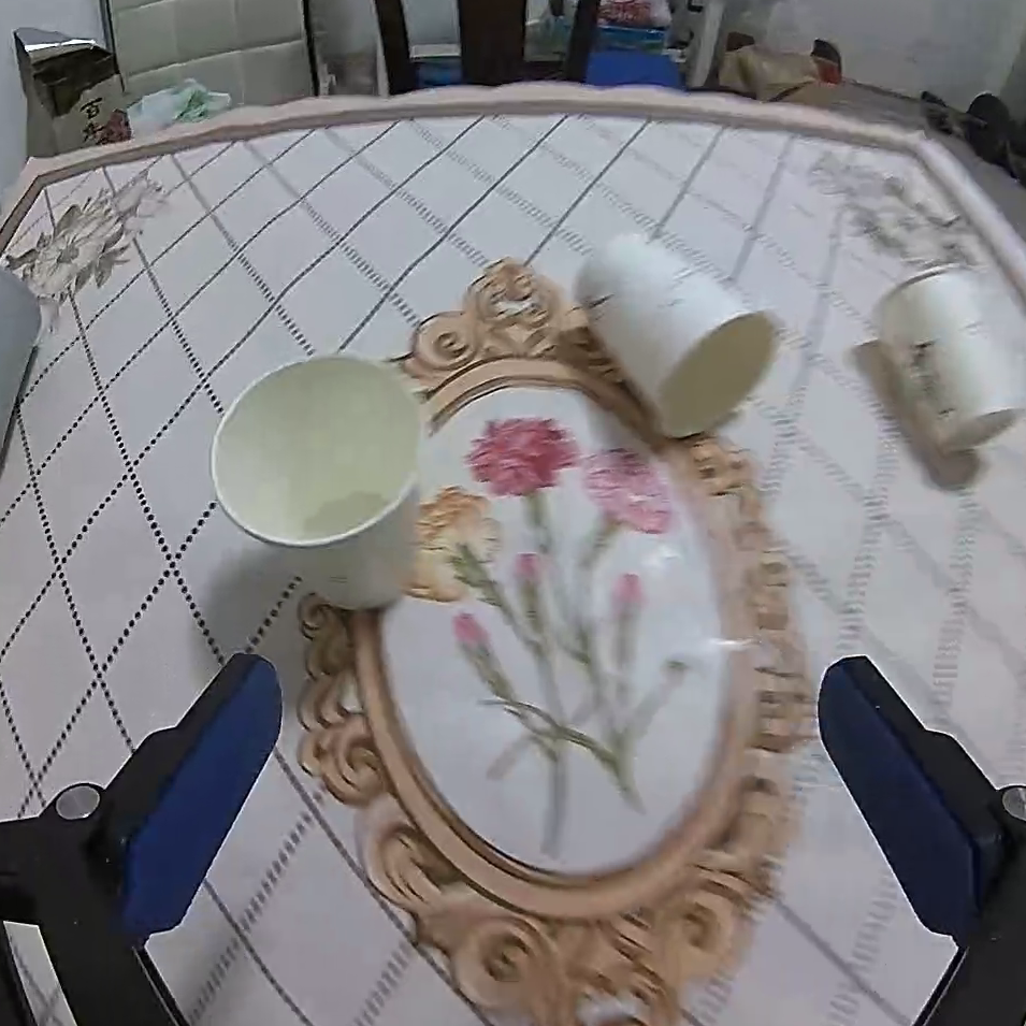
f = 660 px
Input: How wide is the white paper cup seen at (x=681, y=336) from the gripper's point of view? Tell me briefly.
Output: My estimate is 0.063 m.
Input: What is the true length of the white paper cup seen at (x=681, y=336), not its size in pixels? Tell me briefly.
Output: Probably 0.104 m.
